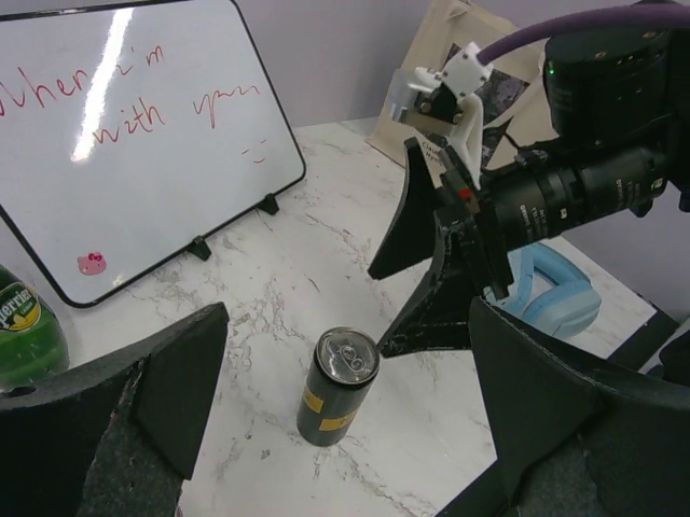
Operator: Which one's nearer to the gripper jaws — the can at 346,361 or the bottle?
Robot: Nearer: the can
